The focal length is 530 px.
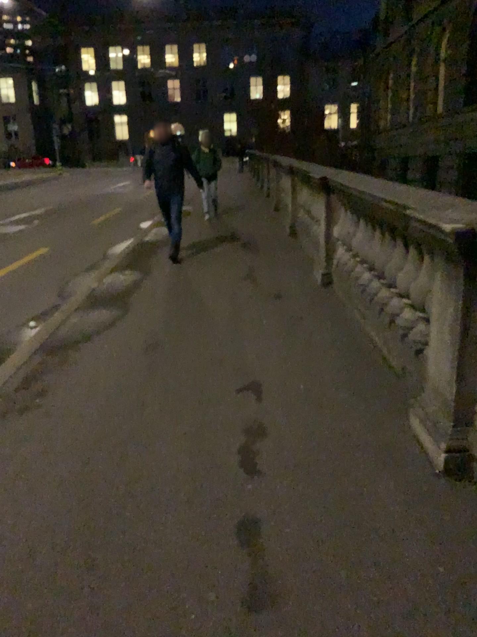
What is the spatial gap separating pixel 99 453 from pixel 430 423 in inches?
62.7

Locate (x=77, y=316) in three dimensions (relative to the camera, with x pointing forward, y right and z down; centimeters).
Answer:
(498, -150, 4)

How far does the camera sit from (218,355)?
3.81 m

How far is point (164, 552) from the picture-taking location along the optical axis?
198 centimetres

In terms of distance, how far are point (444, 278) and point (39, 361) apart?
9.67ft

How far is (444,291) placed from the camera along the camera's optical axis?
7.49 feet

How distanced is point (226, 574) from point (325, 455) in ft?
2.69

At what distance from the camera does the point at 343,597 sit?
1.72m

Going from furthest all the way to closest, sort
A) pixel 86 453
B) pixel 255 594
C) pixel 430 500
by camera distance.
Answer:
pixel 86 453
pixel 430 500
pixel 255 594

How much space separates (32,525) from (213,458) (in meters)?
0.84

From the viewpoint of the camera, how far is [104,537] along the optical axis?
2086 millimetres

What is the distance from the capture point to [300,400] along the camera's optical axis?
305cm

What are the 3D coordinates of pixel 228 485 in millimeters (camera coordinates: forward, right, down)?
(2348, -39, 764)

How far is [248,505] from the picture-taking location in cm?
220

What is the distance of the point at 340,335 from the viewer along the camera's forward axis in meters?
3.95

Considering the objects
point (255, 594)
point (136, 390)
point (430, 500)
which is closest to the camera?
point (255, 594)

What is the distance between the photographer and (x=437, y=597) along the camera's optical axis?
169 centimetres

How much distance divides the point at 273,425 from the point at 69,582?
1267 millimetres

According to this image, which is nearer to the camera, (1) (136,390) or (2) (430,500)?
(2) (430,500)

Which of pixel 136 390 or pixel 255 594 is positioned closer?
pixel 255 594

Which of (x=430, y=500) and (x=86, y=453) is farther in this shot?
(x=86, y=453)

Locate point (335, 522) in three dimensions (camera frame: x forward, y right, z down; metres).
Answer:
(2.05, 0.38, 0.81)

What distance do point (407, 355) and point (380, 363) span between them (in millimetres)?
253
